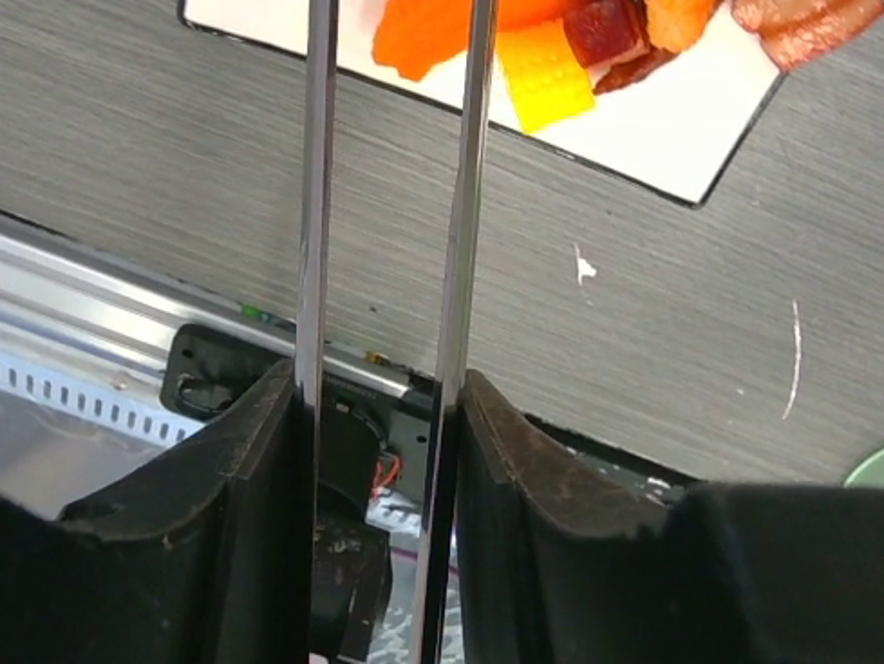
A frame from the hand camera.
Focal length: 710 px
<question>Imagine wiping the image blank with a sideways stroke beginning at the right border. Does the plate at pixel (666, 134) vanish ahead of the centre point? Answer in JSON.</question>
<answer>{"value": "yes"}</answer>
<question>Which side edge of the image is the plate at pixel (666, 134) close to, right or left? Answer in JSON.</question>
<answer>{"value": "right"}</answer>
